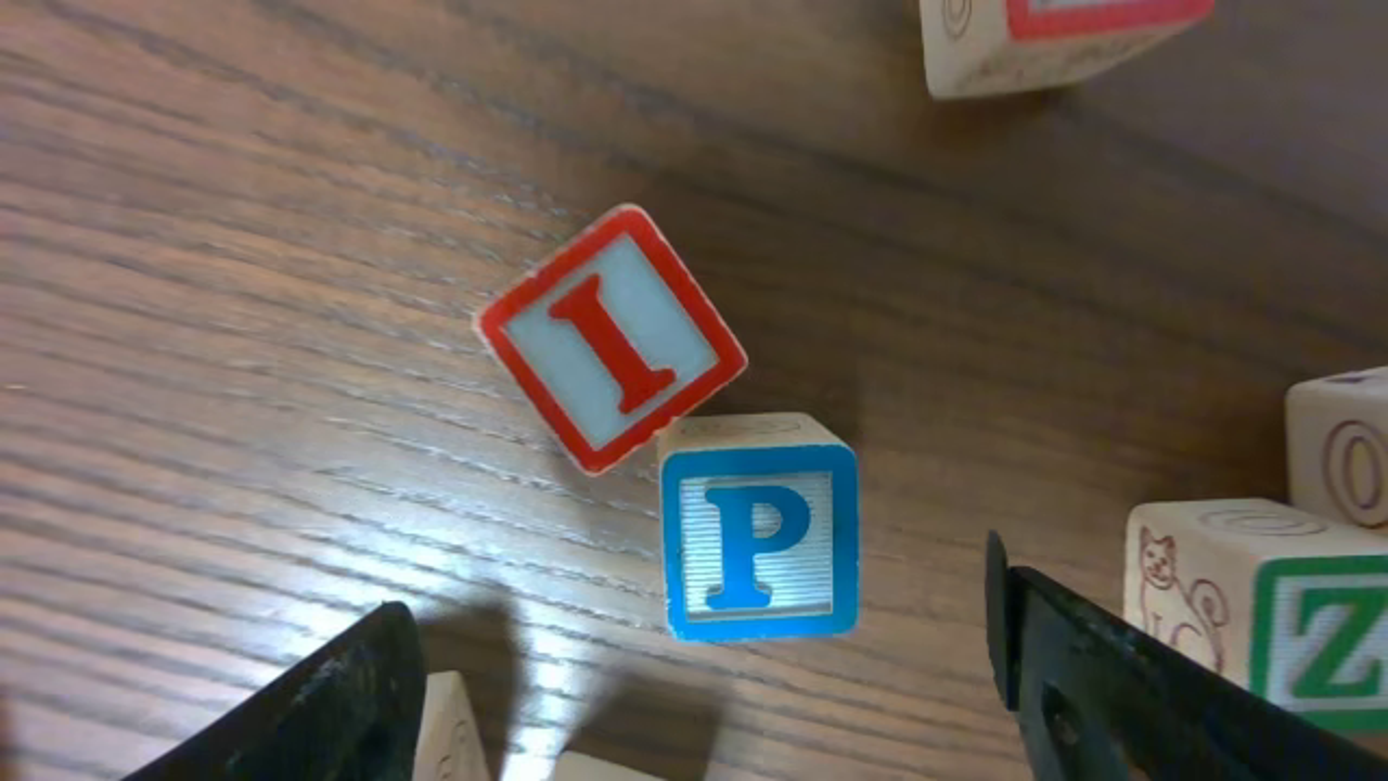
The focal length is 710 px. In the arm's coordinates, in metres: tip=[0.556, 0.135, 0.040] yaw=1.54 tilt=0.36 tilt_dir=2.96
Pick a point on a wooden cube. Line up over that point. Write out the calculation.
Wooden cube: at (1005, 44)
Where the gripper would land: (682, 610)
Error right in the picture ≈ 0.046 m
Error up in the picture ≈ 0.084 m
Picture right, in the arm's axes = (cos(yaw), sin(yaw)) = (cos(1.54), sin(1.54)) = (0.031, 1.000)
Picture up, in the arm's axes = (-sin(yaw), cos(yaw)) = (-1.000, 0.031)
Move = error right * picture right + error up * picture up = 0.046 * (0.031, 1.000) + 0.084 * (-1.000, 0.031) = (-0.083, 0.049) m
Target = tip + move = (0.556, 0.135) + (-0.083, 0.049) = (0.473, 0.184) m
Distance to move = sqrt((-0.083)^2 + 0.049^2) = 0.096 m
Lined up before moving (within 0.02 m)? 0.096 >= 0.02, so no
